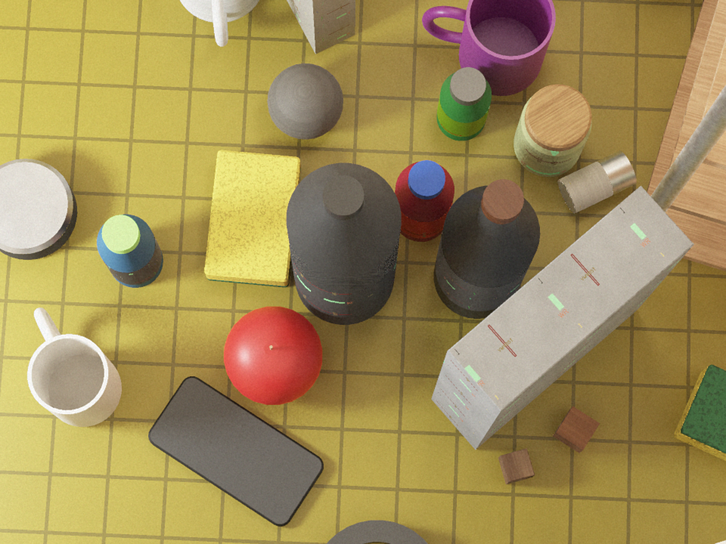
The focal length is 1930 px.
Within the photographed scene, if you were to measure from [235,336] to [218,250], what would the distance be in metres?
0.090

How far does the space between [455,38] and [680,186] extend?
0.328 m

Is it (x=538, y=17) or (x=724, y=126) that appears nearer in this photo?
(x=724, y=126)

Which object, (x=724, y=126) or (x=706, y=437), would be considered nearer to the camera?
(x=724, y=126)

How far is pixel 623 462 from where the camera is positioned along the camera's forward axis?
166.8cm

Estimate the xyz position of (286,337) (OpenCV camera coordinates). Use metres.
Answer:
(-0.064, 0.055, 1.610)

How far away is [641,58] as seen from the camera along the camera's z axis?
5.697ft

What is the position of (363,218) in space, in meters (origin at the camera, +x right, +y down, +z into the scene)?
(0.000, -0.039, 1.419)

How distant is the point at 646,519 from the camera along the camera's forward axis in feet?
5.442

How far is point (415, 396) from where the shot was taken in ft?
5.503

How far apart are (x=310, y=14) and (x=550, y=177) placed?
0.262 metres

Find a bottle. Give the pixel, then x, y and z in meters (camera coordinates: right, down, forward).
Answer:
(485, 248), at (0.094, -0.018, 1.475)

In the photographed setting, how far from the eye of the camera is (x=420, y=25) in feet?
5.712

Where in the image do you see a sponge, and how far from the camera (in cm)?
(251,218), 167.6 cm

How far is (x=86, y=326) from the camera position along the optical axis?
1.687 meters

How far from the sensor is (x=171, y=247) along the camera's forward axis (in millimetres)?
1701

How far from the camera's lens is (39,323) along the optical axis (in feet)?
5.264

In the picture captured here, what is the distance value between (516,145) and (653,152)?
12.8 centimetres

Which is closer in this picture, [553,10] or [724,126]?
[724,126]
